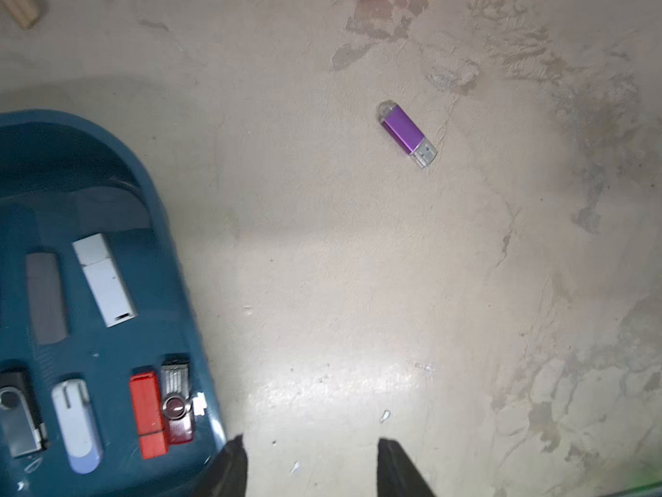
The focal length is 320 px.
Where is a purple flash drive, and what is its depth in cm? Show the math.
Pixel: (394, 119)
Opposite edges: (380, 104), (431, 161)
Apparent size = √((431 − 380)² + (161 − 104)²) = 76 px
Physical size ≈ 5.7 cm
Distance = focal length × physical size ÷ apparent size = 320 × 5.7 ÷ 76 = 24.0 cm
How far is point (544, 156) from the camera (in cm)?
27.7
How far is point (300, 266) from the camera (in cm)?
24.3
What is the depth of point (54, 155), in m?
0.18
